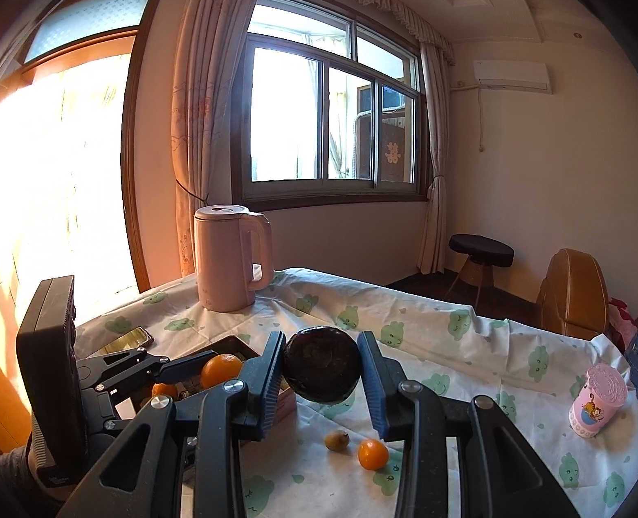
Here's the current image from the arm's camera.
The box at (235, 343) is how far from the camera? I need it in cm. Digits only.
37.3
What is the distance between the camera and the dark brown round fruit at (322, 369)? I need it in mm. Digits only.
98
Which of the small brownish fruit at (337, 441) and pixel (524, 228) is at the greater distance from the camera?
pixel (524, 228)
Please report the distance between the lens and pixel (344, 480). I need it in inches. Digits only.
7.4
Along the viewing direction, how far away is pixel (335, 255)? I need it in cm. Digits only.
170.3
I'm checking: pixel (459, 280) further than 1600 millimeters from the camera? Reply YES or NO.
YES
